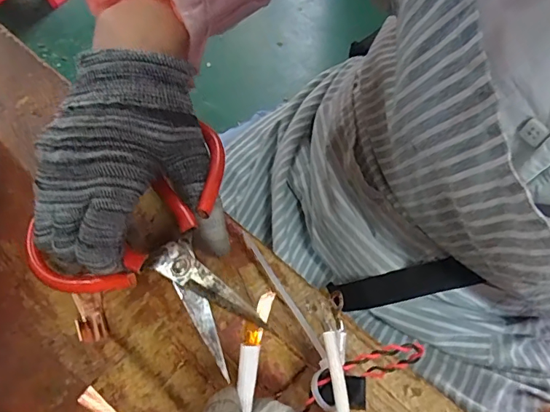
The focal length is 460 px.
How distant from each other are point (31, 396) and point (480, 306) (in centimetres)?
32.0

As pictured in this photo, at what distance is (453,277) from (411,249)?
0.036 metres

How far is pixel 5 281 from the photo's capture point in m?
0.284

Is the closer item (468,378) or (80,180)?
(80,180)

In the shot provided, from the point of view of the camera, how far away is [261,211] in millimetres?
494

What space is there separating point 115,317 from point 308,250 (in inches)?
9.30

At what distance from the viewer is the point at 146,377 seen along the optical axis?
262mm

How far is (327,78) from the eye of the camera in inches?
18.68

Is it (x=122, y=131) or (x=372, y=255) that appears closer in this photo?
(x=122, y=131)

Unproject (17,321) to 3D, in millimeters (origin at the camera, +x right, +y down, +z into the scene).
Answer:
(-157, 70, 274)

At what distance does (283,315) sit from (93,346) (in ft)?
0.373

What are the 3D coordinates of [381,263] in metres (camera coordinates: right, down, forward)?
(0.085, 0.046, 0.374)

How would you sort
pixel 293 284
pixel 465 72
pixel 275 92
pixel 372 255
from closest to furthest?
1. pixel 465 72
2. pixel 293 284
3. pixel 372 255
4. pixel 275 92

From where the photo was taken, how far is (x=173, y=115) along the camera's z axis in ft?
0.806

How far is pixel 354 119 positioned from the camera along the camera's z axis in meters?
0.398

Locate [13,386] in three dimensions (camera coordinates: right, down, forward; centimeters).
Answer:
(-15.0, 10.4, 25.8)

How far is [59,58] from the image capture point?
1230 millimetres

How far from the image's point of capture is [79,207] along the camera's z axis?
0.731ft

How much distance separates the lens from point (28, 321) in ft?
0.900

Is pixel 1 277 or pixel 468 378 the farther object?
pixel 468 378

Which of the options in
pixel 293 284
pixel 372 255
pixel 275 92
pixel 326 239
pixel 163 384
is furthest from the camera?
pixel 275 92

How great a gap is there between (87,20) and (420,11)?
134.7cm

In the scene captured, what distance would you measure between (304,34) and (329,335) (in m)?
1.089
